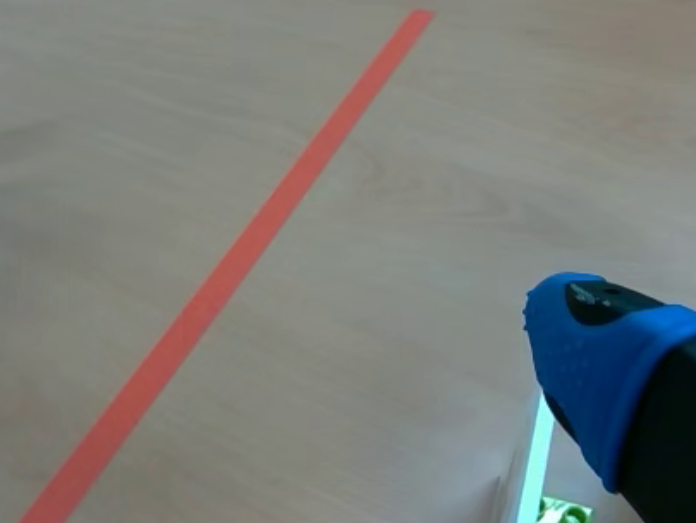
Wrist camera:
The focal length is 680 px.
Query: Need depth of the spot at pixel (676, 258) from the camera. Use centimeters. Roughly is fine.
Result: 38
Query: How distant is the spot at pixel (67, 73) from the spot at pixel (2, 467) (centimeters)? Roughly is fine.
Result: 34
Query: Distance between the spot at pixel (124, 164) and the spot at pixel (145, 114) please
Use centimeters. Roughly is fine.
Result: 5
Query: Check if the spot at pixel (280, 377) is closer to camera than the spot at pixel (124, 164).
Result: Yes
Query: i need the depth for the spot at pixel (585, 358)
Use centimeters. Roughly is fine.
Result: 10
